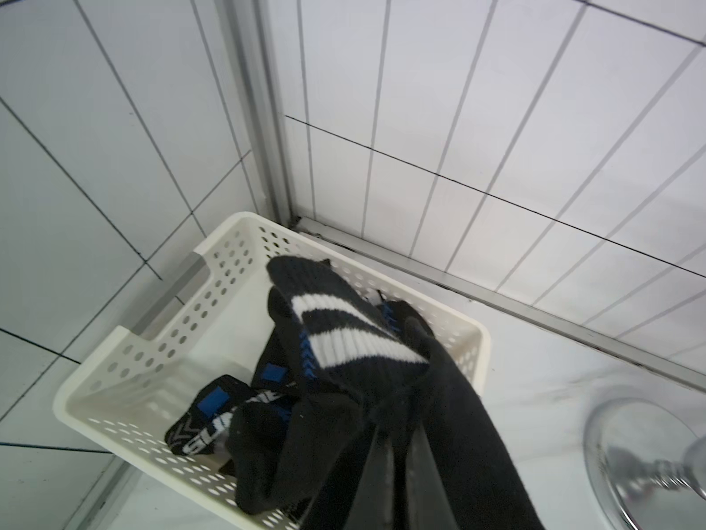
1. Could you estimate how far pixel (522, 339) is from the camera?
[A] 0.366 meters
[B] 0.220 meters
A
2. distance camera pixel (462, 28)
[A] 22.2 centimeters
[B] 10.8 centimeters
A
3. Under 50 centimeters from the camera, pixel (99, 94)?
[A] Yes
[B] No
A
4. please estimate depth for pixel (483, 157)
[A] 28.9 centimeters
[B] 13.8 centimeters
A
